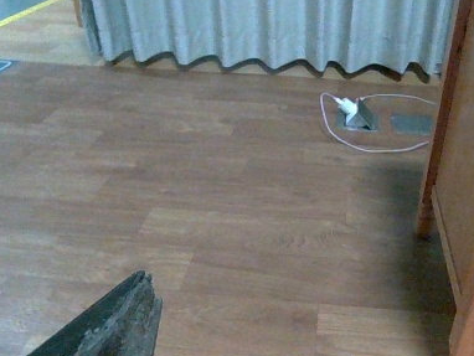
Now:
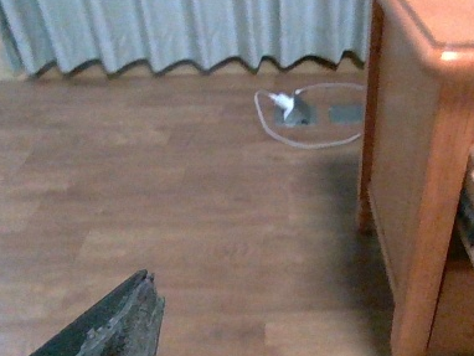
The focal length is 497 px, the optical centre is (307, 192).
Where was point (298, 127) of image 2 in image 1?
[360, 131]
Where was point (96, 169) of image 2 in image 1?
[162, 152]
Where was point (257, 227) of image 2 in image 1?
[315, 221]
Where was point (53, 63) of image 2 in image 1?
[130, 53]
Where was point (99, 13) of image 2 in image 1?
[178, 7]
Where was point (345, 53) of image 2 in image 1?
[410, 66]
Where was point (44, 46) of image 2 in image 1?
[123, 36]
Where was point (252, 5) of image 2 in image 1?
[324, 11]
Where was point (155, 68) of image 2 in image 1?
[224, 65]
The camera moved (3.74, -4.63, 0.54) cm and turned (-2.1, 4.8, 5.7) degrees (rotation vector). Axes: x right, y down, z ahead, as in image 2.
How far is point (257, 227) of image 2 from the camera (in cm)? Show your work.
Match in image 1: (315, 221)
Lens distortion: small
Without the rotation = (315, 221) rotated by (2.1, -4.8, -5.7) degrees = (275, 204)
Shift in y = 204 - 227 = -23 px
Pixels from centre = 204 - 192 = 12 px
Depth = (focal length · move down - pixels from centre · move ahead) / shift = (497 · (-4.63) - 12 · 0.54) / (-23) = (-2301.11 - 6.48) / (-23) = -2307.59 / (-23) = 100.3 cm
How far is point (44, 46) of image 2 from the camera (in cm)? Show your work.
Match in image 1: (123, 36)
Lens distortion: small
Without the rotation = (123, 36) rotated by (2.1, -4.8, -5.7) degrees = (55, 32)
Shift in y = 32 - 46 = -14 px
Pixels from centre = 32 - 192 = -160 px
Depth = (focal length · move down - pixels from centre · move ahead) / shift = (497 · (-4.63) - (-160) · 0.54) / (-14) = (-2301.11 - (-86.4)) / (-14) = -2214.71 / (-14) = 158.2 cm
